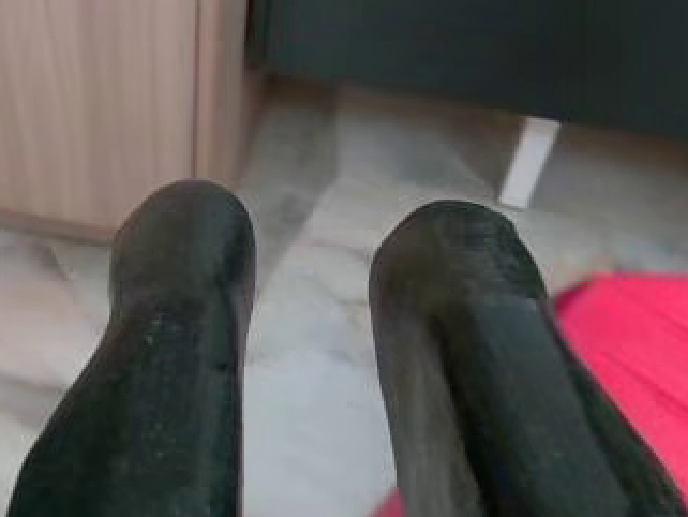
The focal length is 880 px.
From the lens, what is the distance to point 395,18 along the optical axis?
89.3cm

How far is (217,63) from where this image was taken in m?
0.776

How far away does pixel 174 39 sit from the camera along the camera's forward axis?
2.419 ft

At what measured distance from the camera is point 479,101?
37.69 inches

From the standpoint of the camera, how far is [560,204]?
1201mm

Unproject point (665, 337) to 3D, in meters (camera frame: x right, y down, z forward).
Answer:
(0.168, 0.041, 0.479)

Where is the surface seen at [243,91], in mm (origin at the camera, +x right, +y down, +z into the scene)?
(-114, -188, 956)

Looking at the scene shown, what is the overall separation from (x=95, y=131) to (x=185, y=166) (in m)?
0.094

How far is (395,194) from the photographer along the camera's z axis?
116.3 cm

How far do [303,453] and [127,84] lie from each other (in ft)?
1.330

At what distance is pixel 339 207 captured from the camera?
1.127 metres

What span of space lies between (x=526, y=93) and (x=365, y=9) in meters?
0.198

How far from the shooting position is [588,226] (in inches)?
46.67

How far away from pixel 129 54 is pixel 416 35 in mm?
313

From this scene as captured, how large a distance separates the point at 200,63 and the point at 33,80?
167mm

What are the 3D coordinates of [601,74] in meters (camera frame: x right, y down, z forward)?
(0.266, -0.193, 0.922)

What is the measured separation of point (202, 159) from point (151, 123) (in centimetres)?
6.2

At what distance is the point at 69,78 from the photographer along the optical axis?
2.546ft
